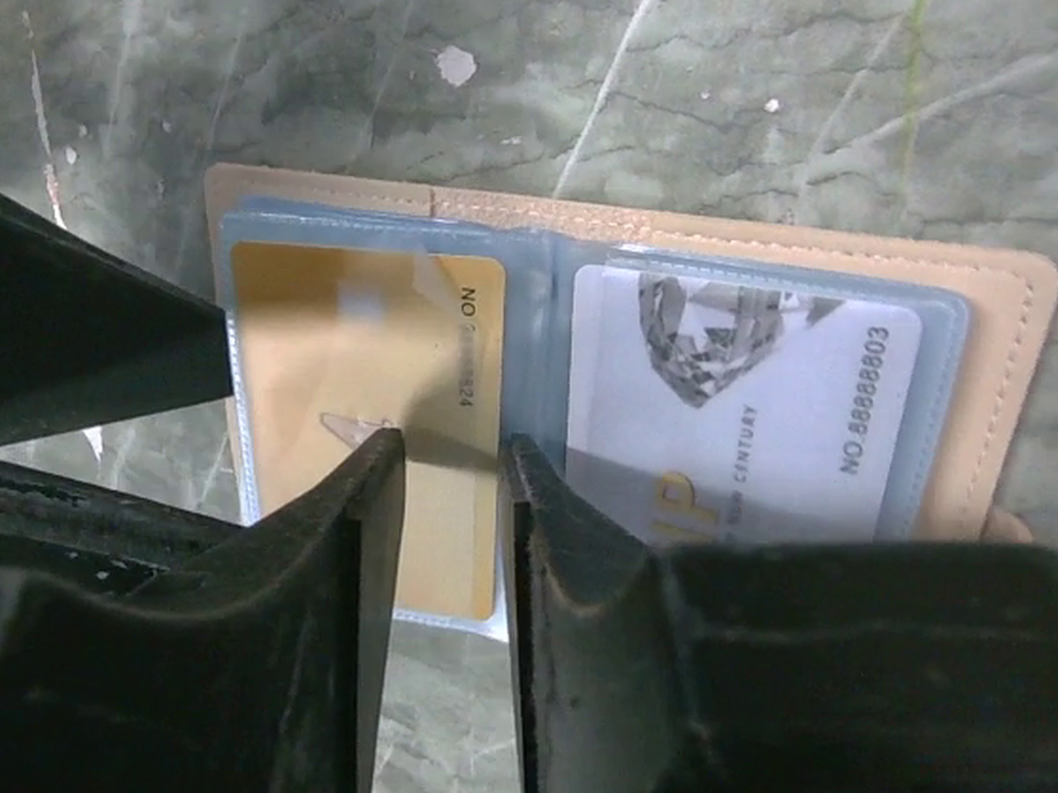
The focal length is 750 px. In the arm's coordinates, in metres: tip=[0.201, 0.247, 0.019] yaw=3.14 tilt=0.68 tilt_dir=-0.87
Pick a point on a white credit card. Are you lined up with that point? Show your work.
White credit card: at (737, 409)
Spot straight below the gripper: (467, 437)
Gap right in the picture ≈ 0.050 m
Gap up in the picture ≈ 0.016 m
Picture right, in the arm's axes = (cos(yaw), sin(yaw)) = (cos(3.14), sin(3.14)) = (-1.000, 0.002)
Picture up, in the arm's axes = (-sin(yaw), cos(yaw)) = (-0.002, -1.000)
Move = gap right × picture right + gap up × picture up = 0.050 × (-1.000, 0.002) + 0.016 × (-0.002, -1.000) = (-0.050, -0.016) m
Goal = tip + move = (0.201, 0.247) + (-0.050, -0.016) = (0.151, 0.231) m
Distance to move = √((-0.050)² + (-0.016)²) = 0.052 m
Lined up (within 0.02 m)? 0.052 ≥ 0.02, so no
